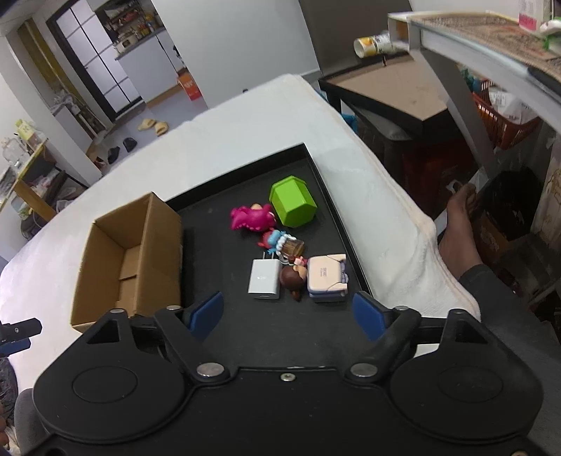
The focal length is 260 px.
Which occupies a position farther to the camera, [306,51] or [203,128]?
[306,51]

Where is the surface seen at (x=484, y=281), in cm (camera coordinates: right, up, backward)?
(30.7, -7.5, -31.8)

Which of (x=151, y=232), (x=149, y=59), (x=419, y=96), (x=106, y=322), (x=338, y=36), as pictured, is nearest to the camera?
(x=106, y=322)

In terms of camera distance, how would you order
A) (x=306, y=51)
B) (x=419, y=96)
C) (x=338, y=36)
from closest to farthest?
(x=419, y=96), (x=338, y=36), (x=306, y=51)

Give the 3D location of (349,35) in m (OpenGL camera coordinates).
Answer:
(0.181, 0.573, -0.588)

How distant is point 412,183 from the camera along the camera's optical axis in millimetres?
572

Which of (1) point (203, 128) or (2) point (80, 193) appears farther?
(2) point (80, 193)

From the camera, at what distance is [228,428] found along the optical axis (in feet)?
0.128

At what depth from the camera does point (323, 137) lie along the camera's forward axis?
426mm

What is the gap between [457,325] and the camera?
72 millimetres

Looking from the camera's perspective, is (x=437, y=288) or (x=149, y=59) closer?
(x=437, y=288)

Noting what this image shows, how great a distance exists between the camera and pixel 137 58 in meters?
1.781

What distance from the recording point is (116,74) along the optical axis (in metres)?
2.115

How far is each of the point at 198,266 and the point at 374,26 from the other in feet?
2.630

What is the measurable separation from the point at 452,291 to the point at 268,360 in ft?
0.703

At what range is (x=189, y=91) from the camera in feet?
5.890

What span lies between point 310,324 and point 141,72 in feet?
9.004

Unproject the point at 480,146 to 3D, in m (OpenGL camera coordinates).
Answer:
(0.341, 0.153, -0.351)

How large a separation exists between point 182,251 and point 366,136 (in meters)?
0.414

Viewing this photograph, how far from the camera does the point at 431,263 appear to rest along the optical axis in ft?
0.841

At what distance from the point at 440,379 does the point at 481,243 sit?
69.3 centimetres

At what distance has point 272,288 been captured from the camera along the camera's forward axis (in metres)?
0.289

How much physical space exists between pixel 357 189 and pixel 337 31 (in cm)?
57.1
